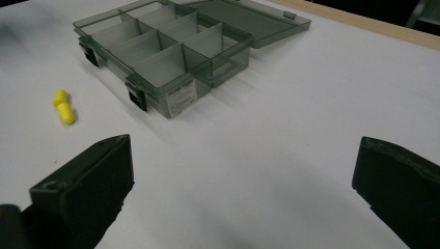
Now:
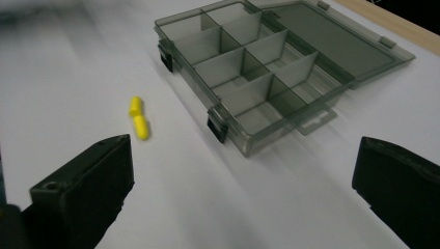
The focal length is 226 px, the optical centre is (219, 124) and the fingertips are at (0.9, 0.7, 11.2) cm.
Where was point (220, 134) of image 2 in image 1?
[139, 101]
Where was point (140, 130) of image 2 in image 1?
[65, 115]
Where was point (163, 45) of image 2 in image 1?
[83, 41]
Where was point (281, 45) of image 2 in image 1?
[195, 27]
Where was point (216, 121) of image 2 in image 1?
[133, 90]
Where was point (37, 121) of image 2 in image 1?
out of view
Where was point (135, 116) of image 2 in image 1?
[59, 104]
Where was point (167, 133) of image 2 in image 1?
[94, 115]
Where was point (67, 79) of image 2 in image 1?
out of view
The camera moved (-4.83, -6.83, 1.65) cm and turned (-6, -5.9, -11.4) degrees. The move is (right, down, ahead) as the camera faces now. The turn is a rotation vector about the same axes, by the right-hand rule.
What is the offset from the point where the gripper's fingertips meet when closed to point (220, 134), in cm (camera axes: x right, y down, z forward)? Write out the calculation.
Match in image 1: (139, 101)
Lens distortion: small
Without the rotation = (139, 101) rotated by (6, 5.9, 11.4) degrees = (171, 65)
Disparity in y = 65 − 134 = -69 px
Pixels from centre = 65 − 124 = -59 px
Depth = (focal length × move down − pixels from centre × move ahead) / disparity = (226 × (-6.83) − (-59) × 1.65) / (-69) = (-1543.58 − (-97.35)) / (-69) = -1446.23 / (-69) = 21.0 cm
Right of the camera = (x − centre x) × depth / focal length = (220 − 219) × 21.0 / 226 = 0.1 cm
Down from the camera = (y − centre y) × depth / focal length = (134 − 124) × 21.0 / 226 = 0.9 cm
Offset = (right, down, depth) − fingertips = (0.1, 0.9, 21.0) − (0.9, 0.7, 11.2) = (-0.8, 0.2, 9.8) cm
Between the fingers? no
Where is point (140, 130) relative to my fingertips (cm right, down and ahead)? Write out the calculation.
Match in image 1: (65, 115)
Lens distortion: small
Without the rotation = (65, 115) rotated by (6, 5.9, 11.4) degrees = (101, 66)
Disparity in y = 66 − 130 = -64 px
Pixels from centre = 66 − 124 = -58 px
Depth = (focal length × move down − pixels from centre × move ahead) / disparity = (226 × (-6.83) − (-58) × 1.65) / (-64) = (-1543.58 − (-95.7)) / (-64) = -1447.88 / (-64) = 22.6 cm
Right of the camera = (x − centre x) × depth / focal length = (140 − 219) × 22.6 / 226 = -7.9 cm
Down from the camera = (y − centre y) × depth / focal length = (130 − 124) × 22.6 / 226 = 0.6 cm
Offset = (right, down, depth) − fingertips = (-7.9, 0.6, 22.6) − (0.9, 0.7, 11.2) = (-8.8, -0.1, 11.4) cm
Between the fingers? no
